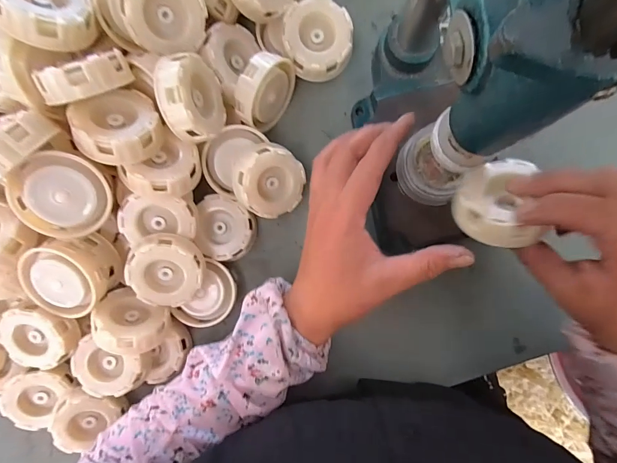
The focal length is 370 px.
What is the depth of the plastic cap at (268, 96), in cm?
31.6
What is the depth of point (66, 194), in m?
0.266
